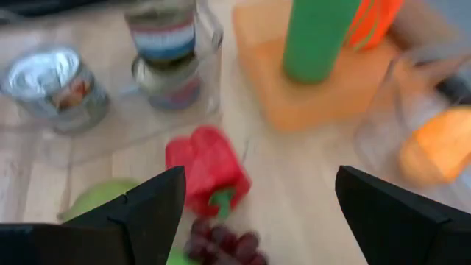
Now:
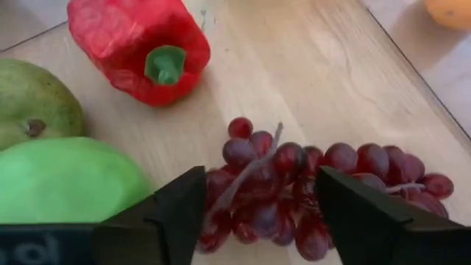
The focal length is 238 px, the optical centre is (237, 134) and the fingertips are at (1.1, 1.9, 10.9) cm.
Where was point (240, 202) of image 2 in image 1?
out of view
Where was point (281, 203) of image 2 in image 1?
out of view
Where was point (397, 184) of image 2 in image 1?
out of view
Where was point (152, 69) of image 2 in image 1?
[213, 202]
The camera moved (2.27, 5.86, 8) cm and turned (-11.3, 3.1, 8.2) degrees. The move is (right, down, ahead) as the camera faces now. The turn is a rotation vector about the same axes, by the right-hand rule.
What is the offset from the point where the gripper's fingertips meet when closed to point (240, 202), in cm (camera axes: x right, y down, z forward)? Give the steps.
Same point in image 1: out of view, so can't triangulate
Estimated depth ≈ 11.6 cm
Right of the camera = (x - centre x) * depth / focal length = (240 - 237) * 11.6 / 238 = 0.1 cm
Down from the camera = (y - centre y) * depth / focal length = (202 - 134) * 11.6 / 238 = 3.3 cm
From the fingertips = (right, down, depth) - fingertips = (0.1, 3.3, 11.6) - (1.1, 1.9, 10.9) = (-1.0, 1.4, 0.7) cm
Between the fingers? maybe
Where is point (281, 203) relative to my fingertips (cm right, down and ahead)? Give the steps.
Same point in image 1: out of view, so can't triangulate
Estimated depth ≈ 11.5 cm
Right of the camera = (x - centre x) * depth / focal length = (281 - 237) * 11.5 / 238 = 2.1 cm
Down from the camera = (y - centre y) * depth / focal length = (203 - 134) * 11.5 / 238 = 3.3 cm
From the fingertips = (right, down, depth) - fingertips = (2.1, 3.3, 11.5) - (1.1, 1.9, 10.9) = (1.0, 1.4, 0.6) cm
Between the fingers? maybe
